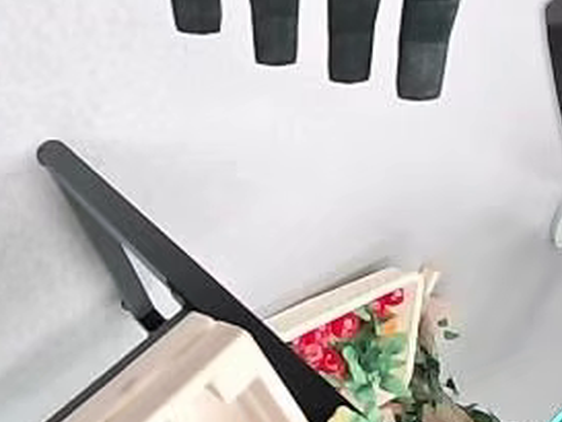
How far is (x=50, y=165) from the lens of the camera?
2.167 ft

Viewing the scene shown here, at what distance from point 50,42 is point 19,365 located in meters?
0.396

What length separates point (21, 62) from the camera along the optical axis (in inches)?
24.25

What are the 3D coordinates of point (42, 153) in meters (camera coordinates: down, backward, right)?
(-0.065, -0.670, -0.252)

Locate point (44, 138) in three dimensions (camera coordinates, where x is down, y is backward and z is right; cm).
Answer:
(-8.0, -67.1, -25.1)

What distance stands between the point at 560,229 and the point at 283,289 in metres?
1.119

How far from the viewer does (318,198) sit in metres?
1.040

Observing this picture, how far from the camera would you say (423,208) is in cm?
128.7

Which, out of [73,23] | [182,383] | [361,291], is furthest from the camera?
[361,291]

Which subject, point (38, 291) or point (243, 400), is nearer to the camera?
point (243, 400)

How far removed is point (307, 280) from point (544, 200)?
91.3 cm

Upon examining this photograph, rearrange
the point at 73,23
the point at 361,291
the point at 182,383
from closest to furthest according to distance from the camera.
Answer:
the point at 182,383
the point at 73,23
the point at 361,291

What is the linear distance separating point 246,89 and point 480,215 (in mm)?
854

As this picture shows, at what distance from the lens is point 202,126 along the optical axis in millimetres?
810

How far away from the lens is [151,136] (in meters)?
0.763

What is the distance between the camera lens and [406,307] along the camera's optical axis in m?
1.168

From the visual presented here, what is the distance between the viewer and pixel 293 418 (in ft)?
1.312

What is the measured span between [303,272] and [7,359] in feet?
1.618

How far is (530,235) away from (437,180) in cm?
61.0

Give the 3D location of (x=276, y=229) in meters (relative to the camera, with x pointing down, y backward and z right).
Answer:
(0.024, -1.005, -0.004)

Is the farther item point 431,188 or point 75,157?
point 431,188

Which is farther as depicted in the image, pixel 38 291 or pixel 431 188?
pixel 431 188

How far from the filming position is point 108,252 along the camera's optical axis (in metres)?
0.765
